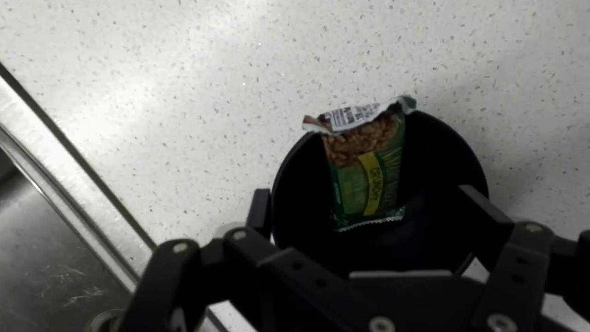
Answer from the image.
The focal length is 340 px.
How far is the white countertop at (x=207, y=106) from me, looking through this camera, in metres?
0.243 metres
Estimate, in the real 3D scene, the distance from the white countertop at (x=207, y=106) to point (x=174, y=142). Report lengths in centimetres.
3.8 centimetres
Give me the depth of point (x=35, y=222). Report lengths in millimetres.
412 millimetres
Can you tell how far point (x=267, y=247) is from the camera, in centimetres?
10.4 centimetres
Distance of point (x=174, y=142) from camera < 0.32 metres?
Yes
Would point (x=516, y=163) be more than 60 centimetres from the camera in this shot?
No
